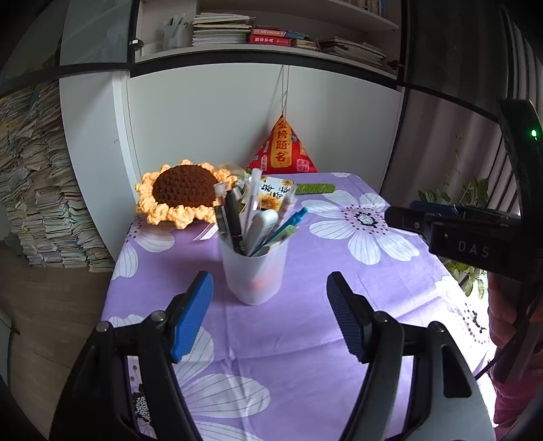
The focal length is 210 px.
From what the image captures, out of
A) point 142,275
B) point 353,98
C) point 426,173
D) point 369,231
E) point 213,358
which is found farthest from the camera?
point 426,173

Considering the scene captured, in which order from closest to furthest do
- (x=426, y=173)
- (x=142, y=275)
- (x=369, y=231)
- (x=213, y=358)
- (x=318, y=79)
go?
(x=213, y=358)
(x=142, y=275)
(x=369, y=231)
(x=318, y=79)
(x=426, y=173)

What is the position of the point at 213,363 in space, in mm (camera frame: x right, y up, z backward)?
(-65, -155, -181)

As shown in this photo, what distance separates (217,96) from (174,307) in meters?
0.644

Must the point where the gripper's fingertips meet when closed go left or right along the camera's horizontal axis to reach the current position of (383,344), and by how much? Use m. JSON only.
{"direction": "right", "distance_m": 0.040}

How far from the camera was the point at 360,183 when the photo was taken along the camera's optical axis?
54.4 cm

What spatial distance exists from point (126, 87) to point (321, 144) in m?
0.724

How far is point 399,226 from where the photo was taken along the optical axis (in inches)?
5.93

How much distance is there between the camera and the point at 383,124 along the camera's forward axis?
0.736 meters

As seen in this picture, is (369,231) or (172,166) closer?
(369,231)

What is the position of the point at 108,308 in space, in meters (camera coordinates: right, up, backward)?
(-0.232, -0.123, -0.206)

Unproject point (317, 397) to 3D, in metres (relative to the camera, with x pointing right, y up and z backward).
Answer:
(0.047, -0.184, -0.156)

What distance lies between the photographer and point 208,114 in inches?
22.61

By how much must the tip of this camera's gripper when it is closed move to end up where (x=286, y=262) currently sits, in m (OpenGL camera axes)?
(0.021, -0.026, -0.180)

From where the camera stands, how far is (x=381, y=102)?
0.670 meters

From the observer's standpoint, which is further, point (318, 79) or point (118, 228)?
point (118, 228)

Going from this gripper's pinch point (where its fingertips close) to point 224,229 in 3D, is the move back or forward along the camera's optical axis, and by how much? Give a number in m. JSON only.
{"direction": "forward", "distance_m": 0.084}

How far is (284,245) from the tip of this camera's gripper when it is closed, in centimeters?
8.8

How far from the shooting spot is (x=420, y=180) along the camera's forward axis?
0.740 metres

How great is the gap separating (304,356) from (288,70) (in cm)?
72.5

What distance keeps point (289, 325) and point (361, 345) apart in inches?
7.20

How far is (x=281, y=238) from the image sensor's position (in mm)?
205

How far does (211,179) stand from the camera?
38.2 centimetres

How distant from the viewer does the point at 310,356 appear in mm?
197

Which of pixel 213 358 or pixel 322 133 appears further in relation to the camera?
pixel 322 133

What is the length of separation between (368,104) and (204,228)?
756 mm

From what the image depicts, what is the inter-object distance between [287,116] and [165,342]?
2.340 feet
